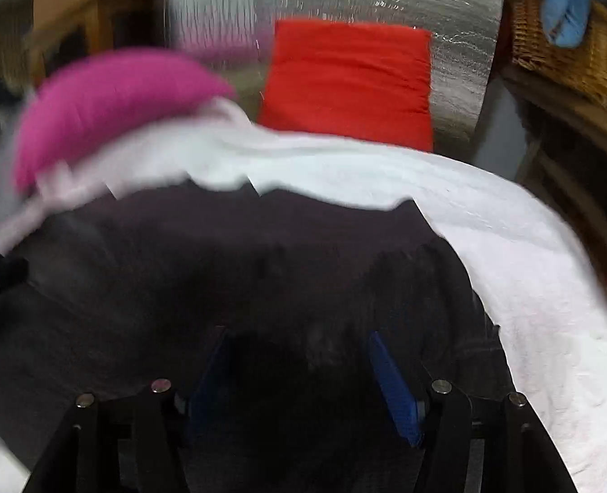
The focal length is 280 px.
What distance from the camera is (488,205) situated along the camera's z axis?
359mm

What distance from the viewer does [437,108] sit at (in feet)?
2.123

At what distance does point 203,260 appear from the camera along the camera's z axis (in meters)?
0.175

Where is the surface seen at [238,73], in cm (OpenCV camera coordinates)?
(-18.8, -51.4, 68.8)

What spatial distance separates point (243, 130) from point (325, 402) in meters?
0.444

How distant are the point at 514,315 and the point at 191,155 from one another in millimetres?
455

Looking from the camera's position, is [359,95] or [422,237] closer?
[422,237]

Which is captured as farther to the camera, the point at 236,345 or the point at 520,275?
the point at 520,275

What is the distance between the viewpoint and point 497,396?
118 millimetres

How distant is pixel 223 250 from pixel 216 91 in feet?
0.959

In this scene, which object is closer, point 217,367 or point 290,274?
point 217,367

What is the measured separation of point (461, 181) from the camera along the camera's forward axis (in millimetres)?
409

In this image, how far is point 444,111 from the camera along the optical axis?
2.126 ft

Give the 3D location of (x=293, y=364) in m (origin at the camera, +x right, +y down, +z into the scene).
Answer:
(-0.005, 0.061, 0.133)

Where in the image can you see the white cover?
(542, 324)

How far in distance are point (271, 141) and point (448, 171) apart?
315 millimetres

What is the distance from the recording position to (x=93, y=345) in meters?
0.124

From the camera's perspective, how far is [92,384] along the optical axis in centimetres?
10.7

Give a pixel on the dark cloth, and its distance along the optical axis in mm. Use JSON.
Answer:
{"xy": [226, 256], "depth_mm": 180}

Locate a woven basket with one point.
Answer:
(587, 44)
